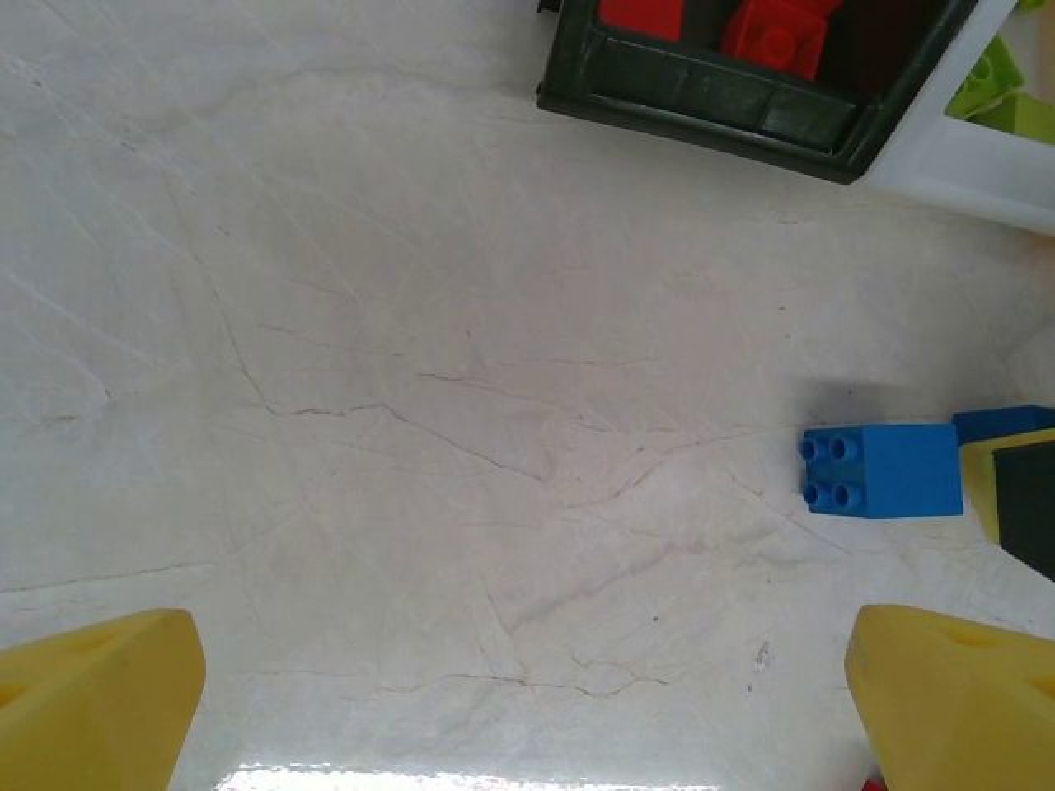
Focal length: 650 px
Q: What's the minimum gripper opening that fits around the blue lego seen at x=866, y=470? Answer in a sentence.
A: My estimate is 3.1 cm.
Q: How far is the red lego seen at x=775, y=33 from the blue lego seen at x=866, y=470? Tell me briefly.
A: Best guess: 16.0 cm.
Q: distance camera the red lego seen at x=775, y=33
Answer in a sentence.
A: The camera is 23.4 cm from the red lego seen at x=775, y=33.
